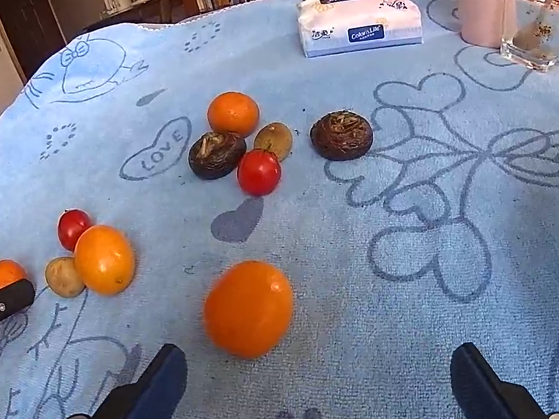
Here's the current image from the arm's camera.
width across the smooth orange fruit seen at <248, 310> (mm): 36
farthest of the tissue pack seen at <364, 13> and the small tan fruit seen at <62, 277>: tissue pack
the smooth orange fruit seen at <248, 310> observed depth (mm): 142
the small tan fruit seen at <62, 277> distance from the smooth orange fruit seen at <248, 310> (mm): 133
